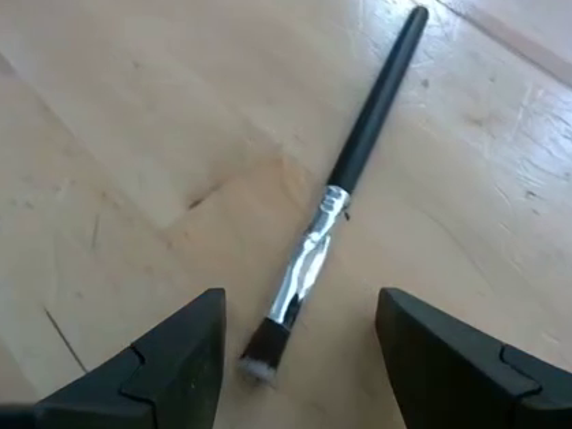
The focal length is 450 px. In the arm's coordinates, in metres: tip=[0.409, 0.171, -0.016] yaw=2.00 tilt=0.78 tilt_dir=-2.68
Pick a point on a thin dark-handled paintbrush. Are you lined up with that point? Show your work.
Thin dark-handled paintbrush: pixel (329, 200)
Going straight down, the gripper lands at: (314, 313)
Offset right in the picture ≈ 0.005 m
Offset up in the picture ≈ 0.027 m
Picture right, in the arm's axes = (cos(yaw), sin(yaw)) = (cos(2.00), sin(2.00)) = (-0.416, 0.909)
Picture up, in the arm's axes = (-sin(yaw), cos(yaw)) = (-0.909, -0.416)
Move = offset right × picture right + offset up × picture up = 0.005 × (-0.416, 0.909) + 0.027 × (-0.909, -0.416) = (-0.027, -0.007) m
New position = tip + move = (0.409, 0.171) + (-0.027, -0.007) = (0.382, 0.164) m
Distance to move = √((-0.027)² + (-0.007)²) = 0.028 m
Lined up (within 0.02 m)? 0.028 ≥ 0.02, so no
